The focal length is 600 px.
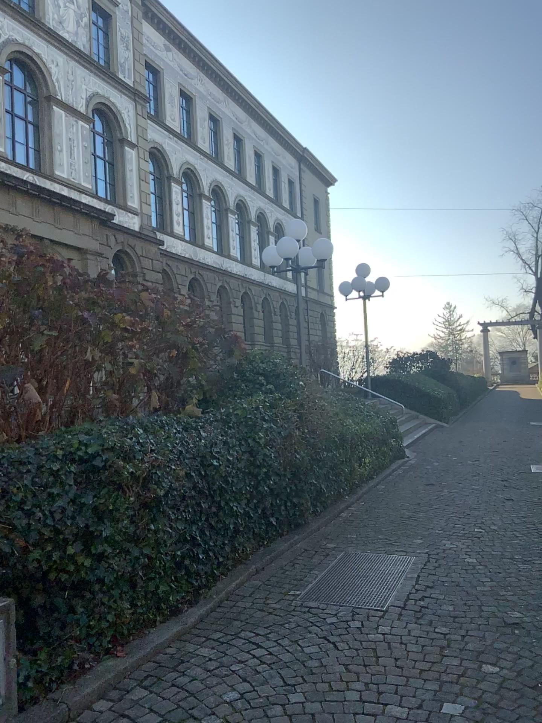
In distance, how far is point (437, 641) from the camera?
3660 millimetres

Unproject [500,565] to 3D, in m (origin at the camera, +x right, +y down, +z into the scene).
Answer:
(1.87, 1.72, 4.91)

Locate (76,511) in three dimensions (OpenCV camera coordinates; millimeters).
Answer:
(-1122, 913, 3494)

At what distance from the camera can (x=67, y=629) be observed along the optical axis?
336 centimetres

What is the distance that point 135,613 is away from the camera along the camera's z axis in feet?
12.2

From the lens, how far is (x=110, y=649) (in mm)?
3502

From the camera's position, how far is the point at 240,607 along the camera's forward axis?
425cm

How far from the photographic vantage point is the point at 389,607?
13.7 feet

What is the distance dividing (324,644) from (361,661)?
0.29 m

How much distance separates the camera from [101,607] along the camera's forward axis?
3527 millimetres

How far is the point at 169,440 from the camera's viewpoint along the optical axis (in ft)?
14.6

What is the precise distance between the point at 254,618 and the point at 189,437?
1.43 metres

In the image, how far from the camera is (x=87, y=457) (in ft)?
12.3

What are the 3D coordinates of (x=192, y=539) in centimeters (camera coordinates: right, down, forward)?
(-59, 142, 460)
